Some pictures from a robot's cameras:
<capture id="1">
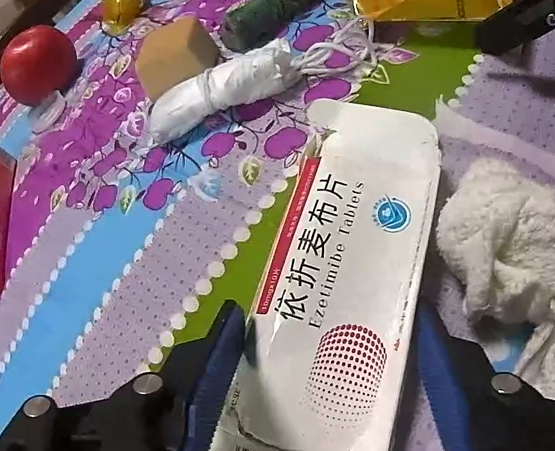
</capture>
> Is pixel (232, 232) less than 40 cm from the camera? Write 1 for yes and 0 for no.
1
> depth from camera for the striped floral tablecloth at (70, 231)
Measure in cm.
20.8 cm
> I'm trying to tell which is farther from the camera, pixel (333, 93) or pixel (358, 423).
Pixel (333, 93)
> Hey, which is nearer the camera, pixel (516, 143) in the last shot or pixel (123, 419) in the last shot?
Pixel (123, 419) in the last shot
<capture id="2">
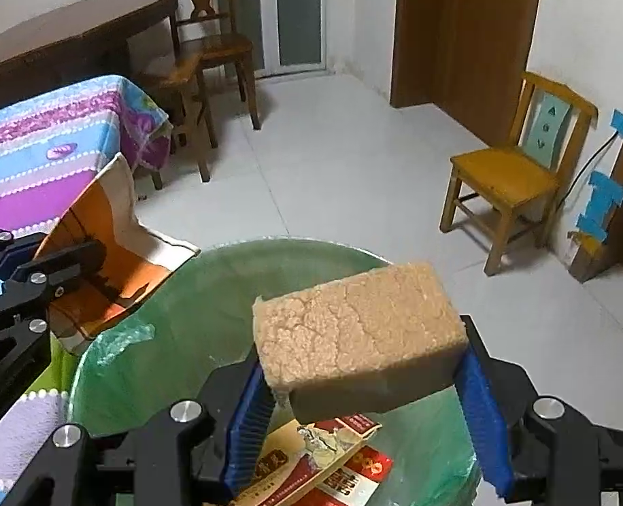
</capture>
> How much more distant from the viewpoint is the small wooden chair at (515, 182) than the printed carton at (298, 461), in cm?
76.3 cm
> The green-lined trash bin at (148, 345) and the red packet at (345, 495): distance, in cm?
16.3 cm
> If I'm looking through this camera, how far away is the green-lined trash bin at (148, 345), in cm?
25.3 cm
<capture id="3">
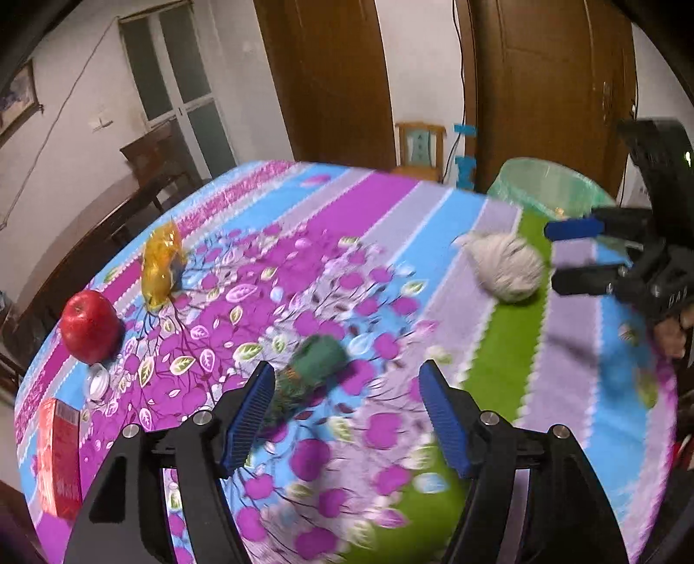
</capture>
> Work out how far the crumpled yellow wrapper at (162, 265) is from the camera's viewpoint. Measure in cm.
23.1 cm
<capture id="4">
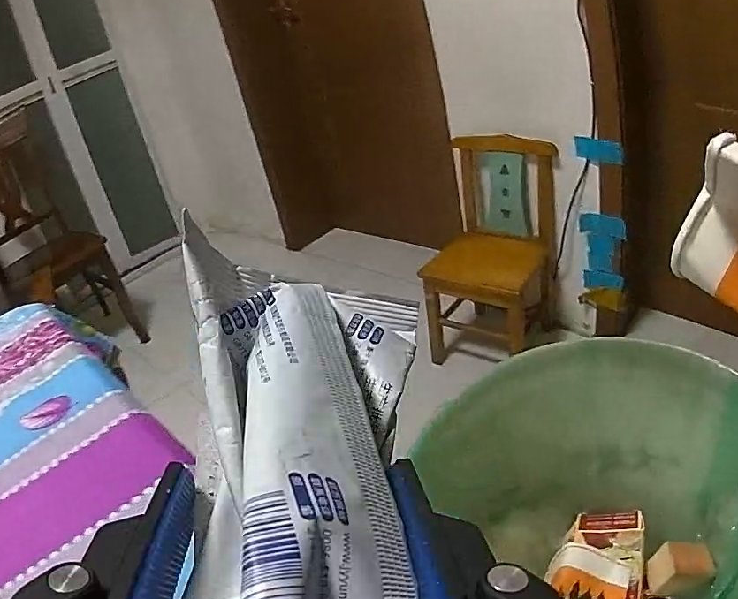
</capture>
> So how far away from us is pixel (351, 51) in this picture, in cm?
163.7 cm
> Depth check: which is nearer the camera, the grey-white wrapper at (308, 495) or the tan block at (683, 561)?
The grey-white wrapper
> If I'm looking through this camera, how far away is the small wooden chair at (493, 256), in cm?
126.5 cm
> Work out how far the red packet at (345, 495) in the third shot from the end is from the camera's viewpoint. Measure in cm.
24.9 cm
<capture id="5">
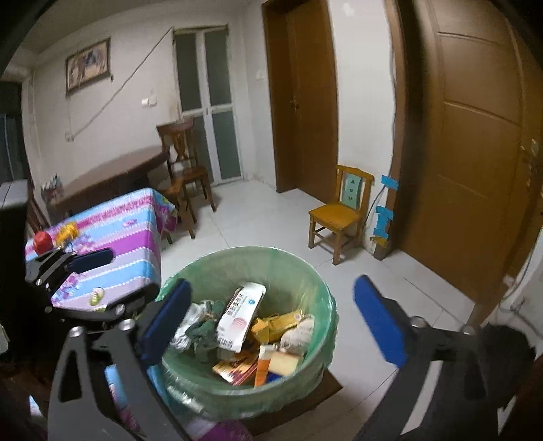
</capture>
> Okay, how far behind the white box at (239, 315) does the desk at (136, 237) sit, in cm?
8.5 cm
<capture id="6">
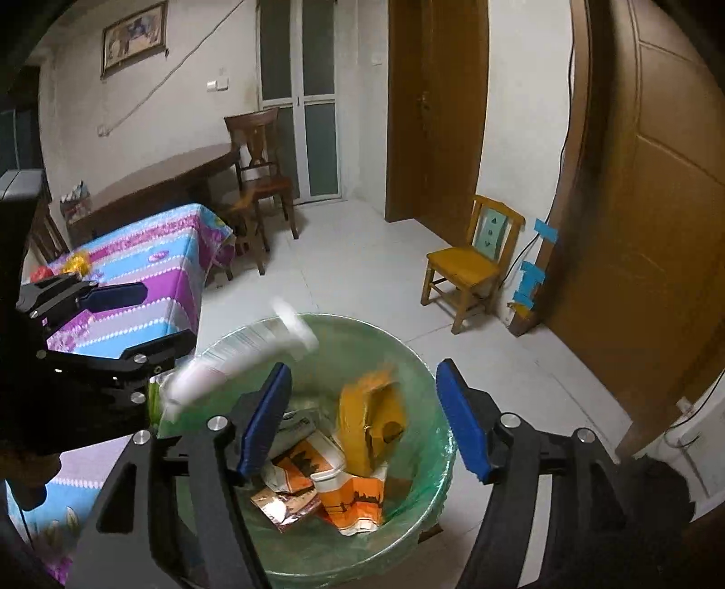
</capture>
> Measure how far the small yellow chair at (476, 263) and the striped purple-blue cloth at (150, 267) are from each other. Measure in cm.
111.1 cm
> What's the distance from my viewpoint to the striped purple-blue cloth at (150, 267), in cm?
34.0 cm
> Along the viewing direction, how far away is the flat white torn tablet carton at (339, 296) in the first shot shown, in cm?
11.5 cm
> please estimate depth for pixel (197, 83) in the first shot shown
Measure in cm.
19.4 cm
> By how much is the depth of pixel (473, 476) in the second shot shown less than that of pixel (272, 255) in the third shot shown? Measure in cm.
9.3 cm
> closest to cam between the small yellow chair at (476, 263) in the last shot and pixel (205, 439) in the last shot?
Pixel (205, 439) in the last shot
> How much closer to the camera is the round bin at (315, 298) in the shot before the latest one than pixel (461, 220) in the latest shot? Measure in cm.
127.7 cm
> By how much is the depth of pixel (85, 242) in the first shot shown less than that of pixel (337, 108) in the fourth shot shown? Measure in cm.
163.5 cm
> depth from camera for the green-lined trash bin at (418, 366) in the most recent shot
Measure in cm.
22.1 cm
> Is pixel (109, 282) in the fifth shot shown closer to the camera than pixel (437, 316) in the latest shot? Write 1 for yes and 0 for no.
1
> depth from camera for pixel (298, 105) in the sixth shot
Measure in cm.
177.2 cm
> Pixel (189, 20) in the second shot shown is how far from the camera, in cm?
176.0 cm
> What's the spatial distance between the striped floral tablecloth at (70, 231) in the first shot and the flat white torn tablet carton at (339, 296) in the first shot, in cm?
16.8 cm
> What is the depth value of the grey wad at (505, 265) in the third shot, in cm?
16.7 cm
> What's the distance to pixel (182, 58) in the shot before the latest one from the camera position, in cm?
153.4 cm
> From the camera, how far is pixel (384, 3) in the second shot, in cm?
174.1 cm
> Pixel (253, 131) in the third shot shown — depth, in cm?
183.7 cm
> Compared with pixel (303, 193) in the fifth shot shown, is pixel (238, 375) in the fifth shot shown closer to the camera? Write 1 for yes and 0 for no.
1
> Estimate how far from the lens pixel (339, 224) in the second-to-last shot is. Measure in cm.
110.2 cm
